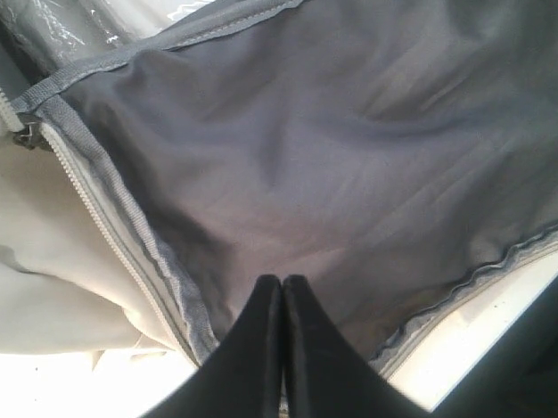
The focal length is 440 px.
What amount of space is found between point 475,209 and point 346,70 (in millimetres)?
103

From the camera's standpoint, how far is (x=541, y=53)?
249 mm

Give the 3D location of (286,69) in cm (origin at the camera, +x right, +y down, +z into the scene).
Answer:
(0.4, -6.8, 21.2)

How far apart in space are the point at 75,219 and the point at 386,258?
143mm

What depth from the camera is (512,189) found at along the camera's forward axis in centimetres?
25.0

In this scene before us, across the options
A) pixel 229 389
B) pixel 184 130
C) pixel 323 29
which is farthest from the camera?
pixel 323 29

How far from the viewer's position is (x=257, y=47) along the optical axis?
0.678 ft

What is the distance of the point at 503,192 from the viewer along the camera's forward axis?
24.7 cm

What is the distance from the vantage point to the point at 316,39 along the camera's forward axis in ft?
0.717

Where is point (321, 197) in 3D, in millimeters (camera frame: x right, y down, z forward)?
(19, -5, 199)

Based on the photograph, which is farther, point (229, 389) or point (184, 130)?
point (184, 130)

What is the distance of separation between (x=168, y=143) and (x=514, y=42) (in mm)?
199

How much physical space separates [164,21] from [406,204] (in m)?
0.168

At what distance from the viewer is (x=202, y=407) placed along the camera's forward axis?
0.064 m

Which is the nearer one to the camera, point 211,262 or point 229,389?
point 229,389

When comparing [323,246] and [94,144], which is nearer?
[94,144]

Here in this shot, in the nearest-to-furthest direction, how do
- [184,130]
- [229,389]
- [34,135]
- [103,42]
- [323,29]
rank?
1. [229,389]
2. [34,135]
3. [184,130]
4. [323,29]
5. [103,42]

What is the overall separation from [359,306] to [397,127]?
0.095 m

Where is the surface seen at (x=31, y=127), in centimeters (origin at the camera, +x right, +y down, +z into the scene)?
(-8.5, -2.8, 15.0)

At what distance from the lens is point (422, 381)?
0.918ft

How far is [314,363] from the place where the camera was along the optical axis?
0.253 feet

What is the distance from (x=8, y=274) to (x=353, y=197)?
14.0cm

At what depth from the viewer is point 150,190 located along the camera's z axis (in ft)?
0.574
